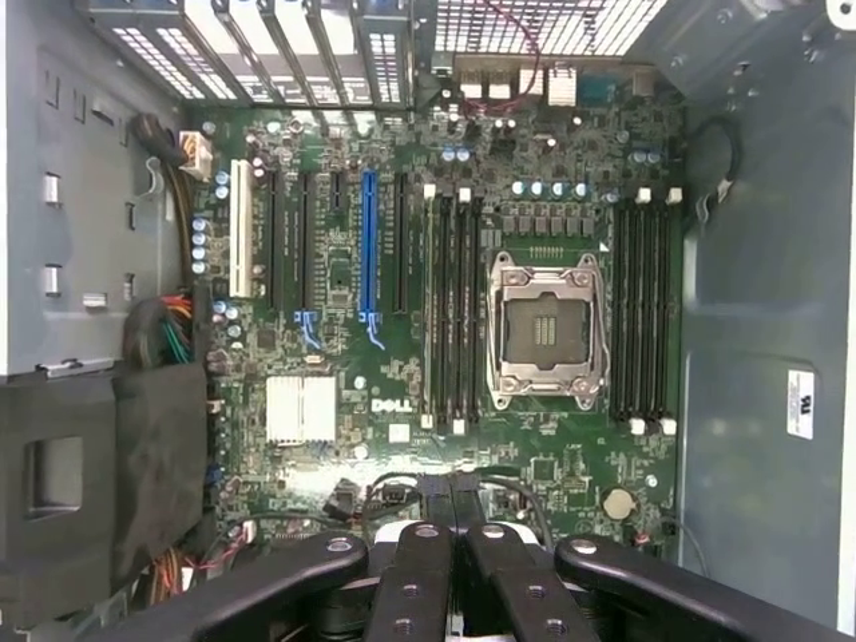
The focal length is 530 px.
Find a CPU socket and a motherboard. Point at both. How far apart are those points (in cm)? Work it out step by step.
CPU socket: pixel (545, 310), depth ≈ 34.8 cm
Motherboard: pixel (444, 281), depth ≈ 34.8 cm
Difference across the image ≈ 6.9 cm
Depth difference = 34.8 − 34.8 = 0.0 cm
Straight-line distance = √(difference across the image² + depth difference²) = √(6.9² + 0.0²) = 6.9 cm
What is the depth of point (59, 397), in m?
0.213
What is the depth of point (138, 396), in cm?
24.9
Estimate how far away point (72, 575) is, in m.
0.220
